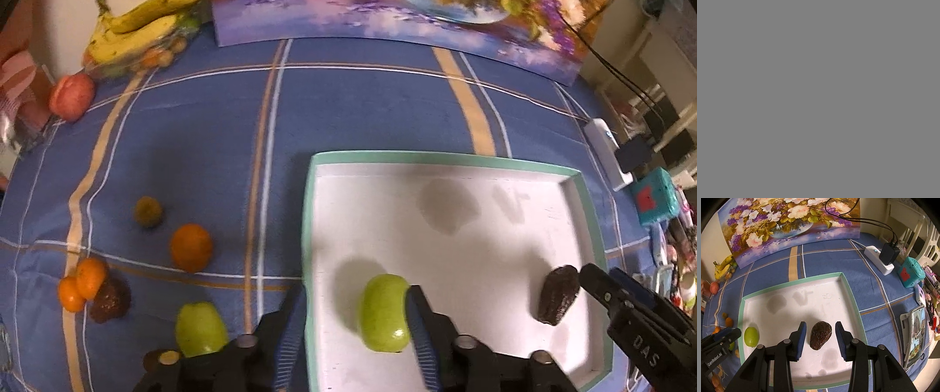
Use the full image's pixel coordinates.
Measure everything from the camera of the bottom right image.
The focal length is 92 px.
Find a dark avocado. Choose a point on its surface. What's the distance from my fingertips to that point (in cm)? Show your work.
Where the fingertips would meet: pixel (820, 325), depth ≈ 12.9 cm
Dark avocado: pixel (820, 335), depth ≈ 14.8 cm
Forward = object depth - fingertip depth = 14.8 - 12.9 = 1.9 cm
Right of the fingertips ≈ 0.0 cm
Down from the fingertips ≈ 2.3 cm
Distance = √(forward² + right² + down²) = √(1.9² + 0.0² + 2.3²) = 3.0 cm
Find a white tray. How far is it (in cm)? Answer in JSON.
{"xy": [843, 293], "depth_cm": 20.9}
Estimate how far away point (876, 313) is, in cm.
18.6
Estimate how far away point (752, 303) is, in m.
0.22
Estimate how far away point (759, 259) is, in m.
0.32
